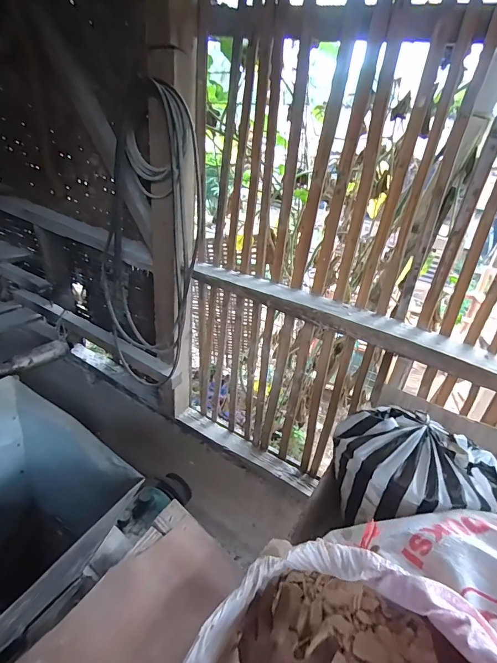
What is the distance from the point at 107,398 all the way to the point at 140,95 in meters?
1.262

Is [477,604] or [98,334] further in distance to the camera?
[98,334]

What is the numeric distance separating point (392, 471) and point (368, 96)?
72.8 cm

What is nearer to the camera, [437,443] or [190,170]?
[437,443]

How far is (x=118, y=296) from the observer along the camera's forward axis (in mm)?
1204

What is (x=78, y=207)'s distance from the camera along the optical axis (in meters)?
1.305

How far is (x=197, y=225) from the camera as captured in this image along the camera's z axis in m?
0.952

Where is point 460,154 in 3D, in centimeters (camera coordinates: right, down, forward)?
(56.1, -46.9, 93.8)

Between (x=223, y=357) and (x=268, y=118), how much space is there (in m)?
0.735

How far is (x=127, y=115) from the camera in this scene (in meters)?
0.897

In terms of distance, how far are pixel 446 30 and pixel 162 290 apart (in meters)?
0.888

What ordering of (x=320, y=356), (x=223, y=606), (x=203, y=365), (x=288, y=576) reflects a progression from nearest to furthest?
1. (x=223, y=606)
2. (x=288, y=576)
3. (x=320, y=356)
4. (x=203, y=365)

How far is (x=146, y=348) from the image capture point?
118.9cm

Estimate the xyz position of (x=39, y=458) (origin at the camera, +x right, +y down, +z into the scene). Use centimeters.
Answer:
(-31.1, 18.9, 52.7)

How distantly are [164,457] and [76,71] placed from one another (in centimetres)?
134.5

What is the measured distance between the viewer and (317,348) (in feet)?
3.345

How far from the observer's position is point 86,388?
1608mm

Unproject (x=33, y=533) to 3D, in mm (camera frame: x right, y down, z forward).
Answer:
(-305, 287, 501)

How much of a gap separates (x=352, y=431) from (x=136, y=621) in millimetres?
458

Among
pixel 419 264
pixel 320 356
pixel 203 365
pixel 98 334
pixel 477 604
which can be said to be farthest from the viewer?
pixel 98 334

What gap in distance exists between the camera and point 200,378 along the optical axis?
1.345m

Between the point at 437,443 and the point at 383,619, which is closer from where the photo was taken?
the point at 383,619

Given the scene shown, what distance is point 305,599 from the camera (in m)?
0.496
